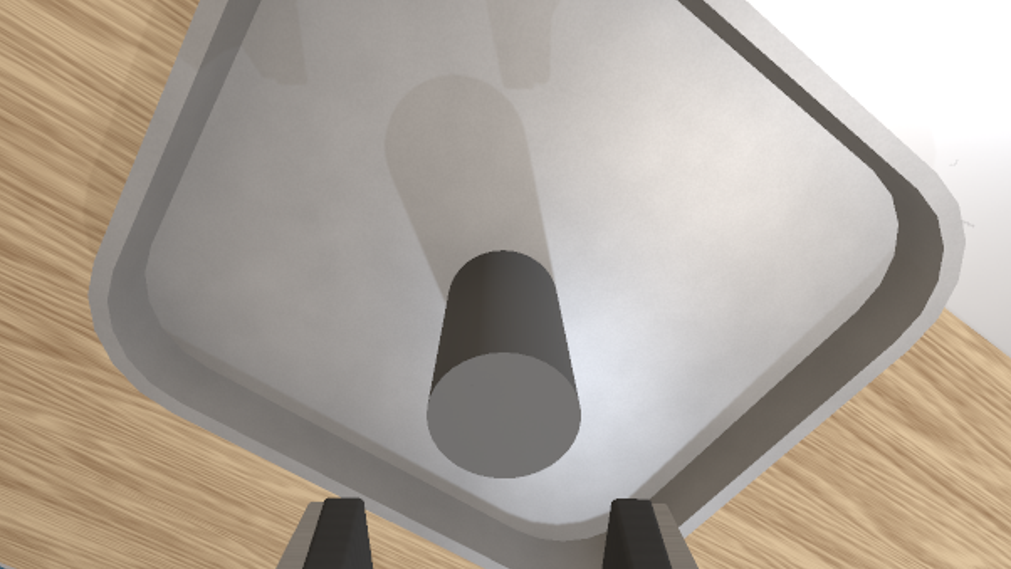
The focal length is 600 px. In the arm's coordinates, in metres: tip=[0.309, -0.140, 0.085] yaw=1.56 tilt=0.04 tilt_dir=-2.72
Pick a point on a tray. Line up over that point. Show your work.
Tray: pixel (548, 148)
Going straight down, the gripper lands at: (490, 423)
Gap right in the picture ≈ 0.015 m
Gap up in the picture ≈ 0.052 m
Picture right, in the arm's axes = (cos(yaw), sin(yaw)) = (cos(1.56), sin(1.56)) = (0.011, 1.000)
Picture up, in the arm's axes = (-sin(yaw), cos(yaw)) = (-1.000, 0.011)
Move = gap right · picture right + gap up · picture up = 0.015 · (0.011, 1.000) + 0.052 · (-1.000, 0.011) = (-0.052, 0.016) m
New position = tip + move = (0.309, -0.140) + (-0.052, 0.016) = (0.257, -0.124) m
Length of the move = √((-0.052)² + 0.016²) = 0.054 m
Lined up before moving (within 0.02 m)? 0.054 ≥ 0.02, so no
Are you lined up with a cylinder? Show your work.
Cylinder: pixel (502, 370)
Going straight down, the gripper lands at: (490, 423)
Gap right in the picture ≈ 0.003 m
Gap up in the picture ≈ 0.016 m
Picture right, in the arm's axes = (cos(yaw), sin(yaw)) = (cos(1.56), sin(1.56)) = (0.011, 1.000)
Picture up, in the arm's axes = (-sin(yaw), cos(yaw)) = (-1.000, 0.011)
Move = gap right · picture right + gap up · picture up = 0.003 · (0.011, 1.000) + 0.016 · (-1.000, 0.011) = (-0.016, 0.003) m
New position = tip + move = (0.309, -0.140) + (-0.016, 0.003) = (0.293, -0.137) m
Length of the move = √((-0.016)² + 0.003²) = 0.016 m
Lined up (within 0.02 m)? 0.016 < 0.02, so yes
